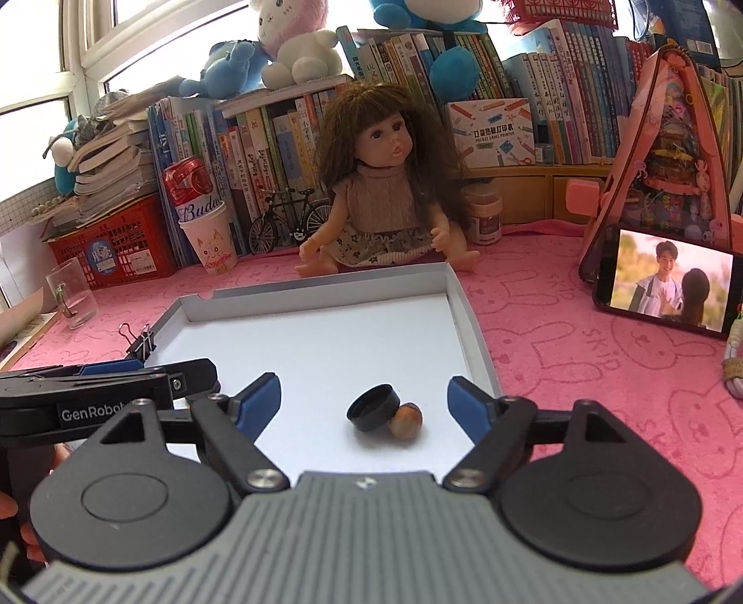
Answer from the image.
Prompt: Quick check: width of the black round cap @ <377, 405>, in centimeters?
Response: 3.2 centimeters

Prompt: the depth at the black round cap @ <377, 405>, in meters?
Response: 0.206 meters

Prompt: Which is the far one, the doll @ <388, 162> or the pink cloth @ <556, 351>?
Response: The doll

